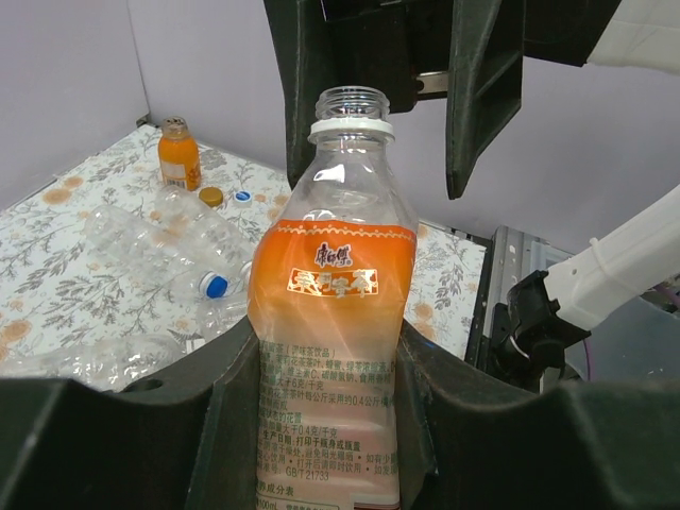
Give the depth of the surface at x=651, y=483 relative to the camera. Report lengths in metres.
about 0.029 metres
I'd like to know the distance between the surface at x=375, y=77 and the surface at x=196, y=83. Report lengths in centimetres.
about 68.5 centimetres
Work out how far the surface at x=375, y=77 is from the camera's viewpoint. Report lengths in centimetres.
about 21.0 centimetres
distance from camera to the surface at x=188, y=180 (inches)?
about 27.4 inches
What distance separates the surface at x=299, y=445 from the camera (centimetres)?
about 10.1 centimetres
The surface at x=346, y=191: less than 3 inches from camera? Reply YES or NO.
NO
